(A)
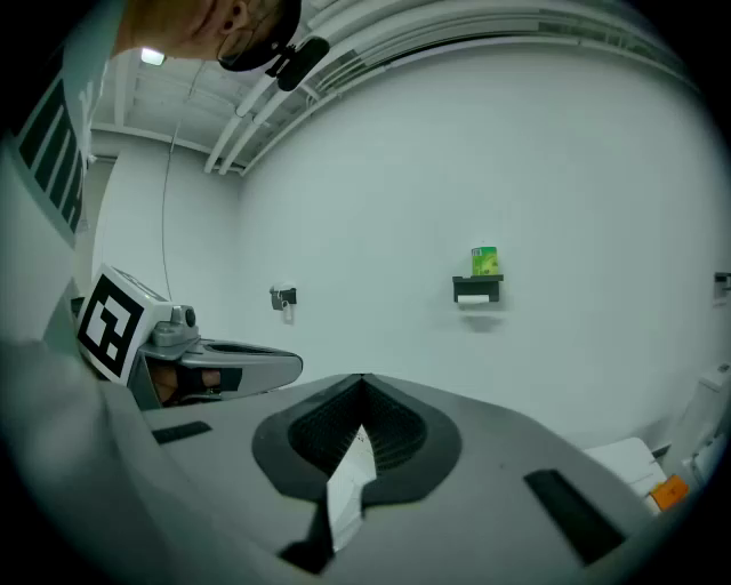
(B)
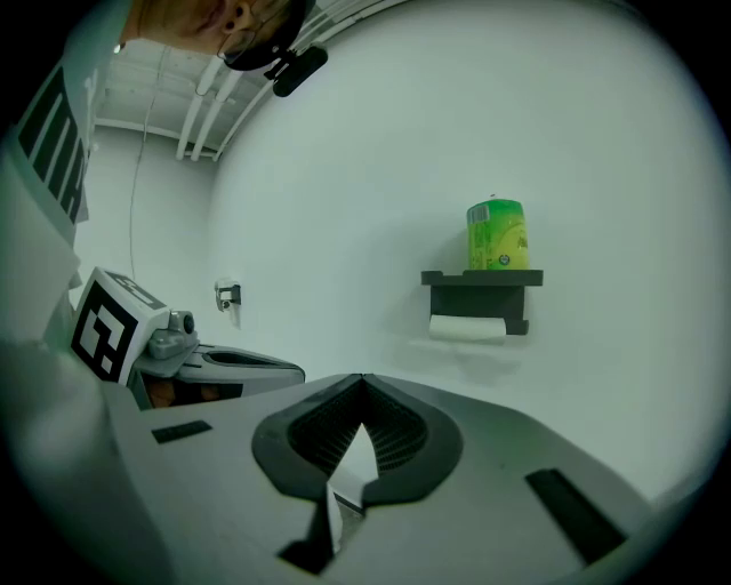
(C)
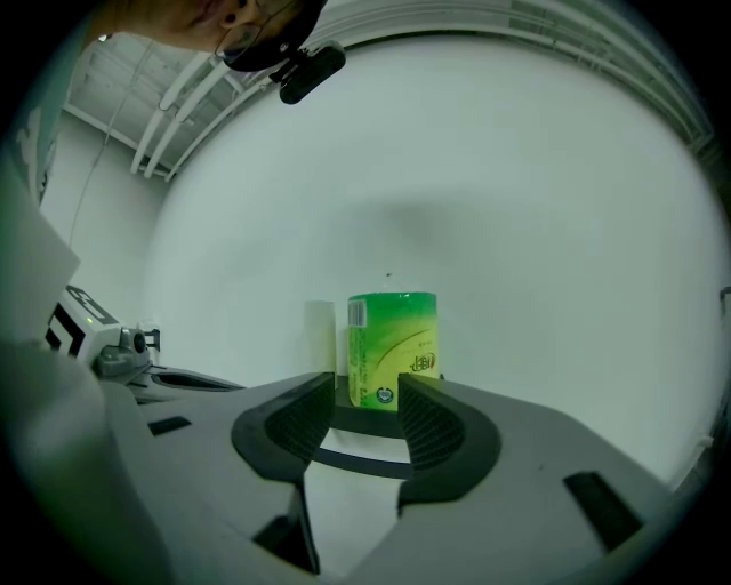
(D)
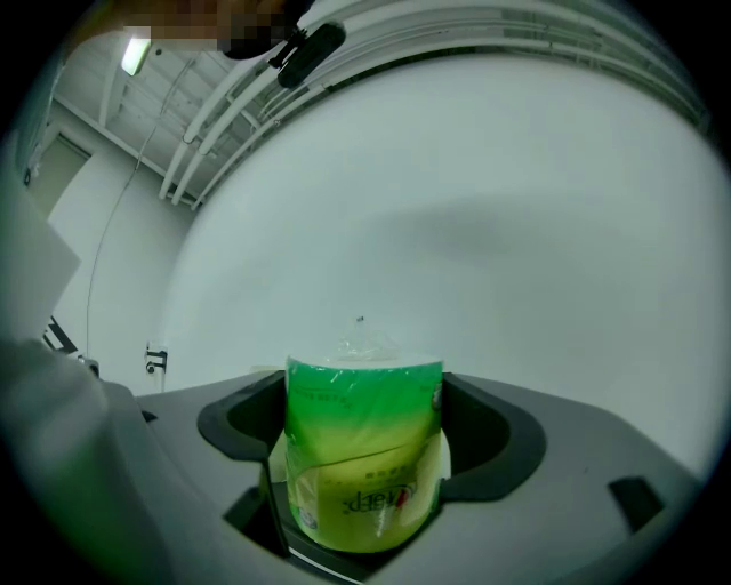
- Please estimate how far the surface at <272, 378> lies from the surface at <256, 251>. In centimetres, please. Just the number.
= 31.4
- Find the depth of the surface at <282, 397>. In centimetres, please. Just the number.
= 6.7
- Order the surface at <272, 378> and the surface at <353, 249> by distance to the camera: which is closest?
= surface at <272, 378>
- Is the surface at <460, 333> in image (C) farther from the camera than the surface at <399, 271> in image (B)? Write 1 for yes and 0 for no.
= 0
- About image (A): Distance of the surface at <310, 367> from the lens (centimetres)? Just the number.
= 110.7
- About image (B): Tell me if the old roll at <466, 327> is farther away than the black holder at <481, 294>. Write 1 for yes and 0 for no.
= 0
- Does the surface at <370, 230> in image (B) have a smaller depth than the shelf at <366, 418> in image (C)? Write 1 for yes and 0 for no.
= 0
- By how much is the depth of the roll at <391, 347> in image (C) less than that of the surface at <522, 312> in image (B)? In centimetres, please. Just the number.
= 10.9
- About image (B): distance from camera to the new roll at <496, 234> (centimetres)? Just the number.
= 18.9
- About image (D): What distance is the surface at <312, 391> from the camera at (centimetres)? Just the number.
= 5.5
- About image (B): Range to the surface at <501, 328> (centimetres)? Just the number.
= 18.2
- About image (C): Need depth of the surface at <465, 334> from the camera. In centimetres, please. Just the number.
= 18.3
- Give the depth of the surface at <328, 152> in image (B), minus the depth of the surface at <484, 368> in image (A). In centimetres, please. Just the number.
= -10.2
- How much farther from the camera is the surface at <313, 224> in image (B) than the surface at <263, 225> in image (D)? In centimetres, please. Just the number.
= 15.9
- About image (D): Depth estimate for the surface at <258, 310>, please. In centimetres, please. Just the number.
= 24.0
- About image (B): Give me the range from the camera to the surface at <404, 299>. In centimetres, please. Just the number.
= 35.2
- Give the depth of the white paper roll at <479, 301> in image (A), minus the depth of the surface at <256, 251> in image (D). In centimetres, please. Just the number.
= 20.4
